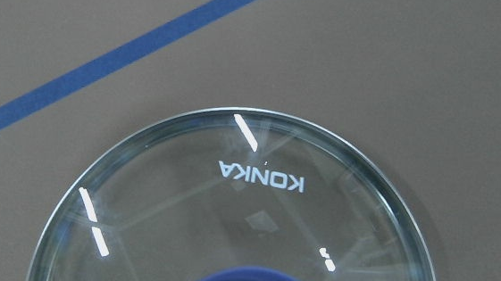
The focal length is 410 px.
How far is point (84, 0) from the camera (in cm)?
20.8
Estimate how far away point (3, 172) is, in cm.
19.6
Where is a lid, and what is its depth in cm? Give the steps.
Position in the image: (221, 211)
Opposite edges: (54, 212), (408, 212)
Apparent size = 408 - 54 = 354 px
True size ≈ 16.3 cm
Distance = focal length · true size / apparent size = 410 · 16.3 / 354 = 18.9 cm
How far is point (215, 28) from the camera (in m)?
0.209
